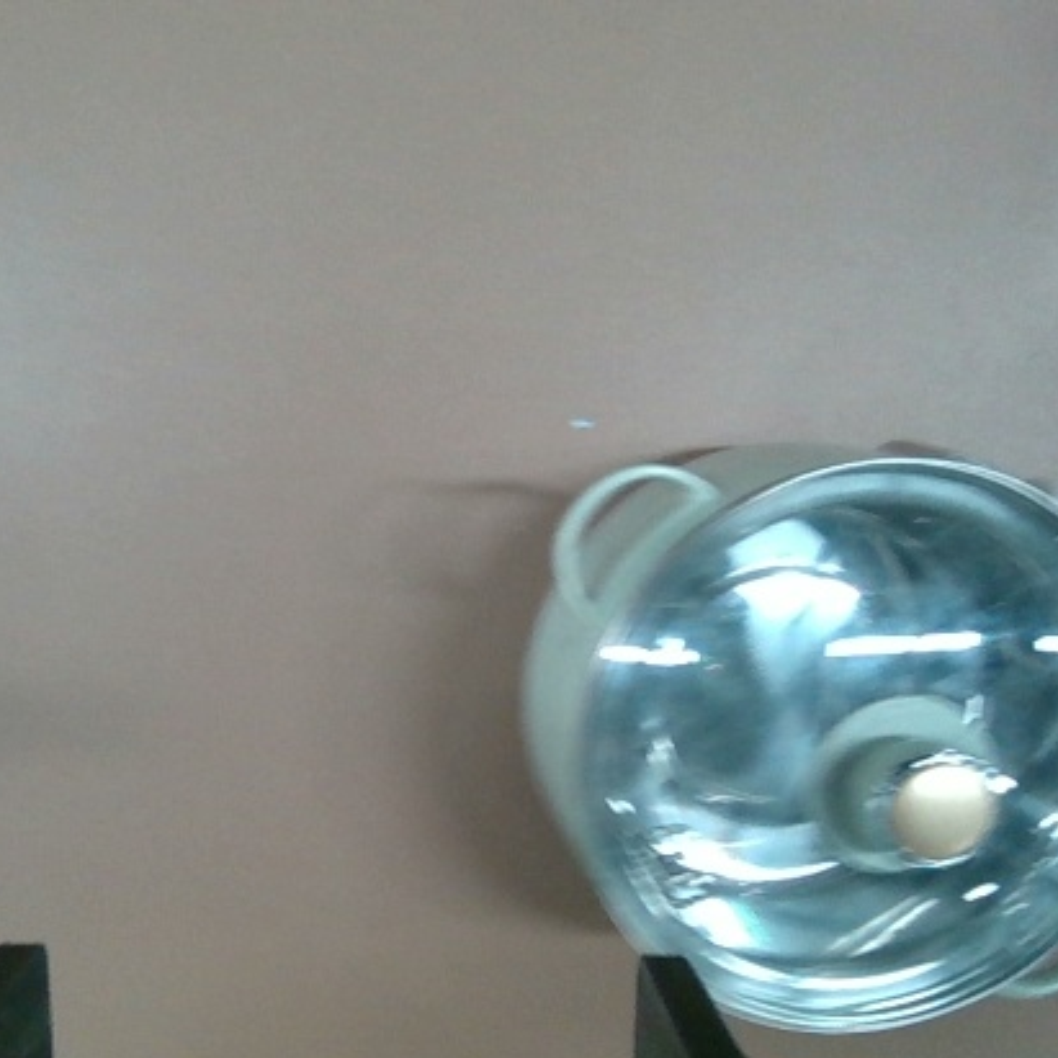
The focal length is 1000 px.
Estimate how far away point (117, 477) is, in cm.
50.6
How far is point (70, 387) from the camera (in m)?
0.498
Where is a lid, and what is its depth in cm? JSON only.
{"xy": [876, 722], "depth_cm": 35.9}
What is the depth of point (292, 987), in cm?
55.8
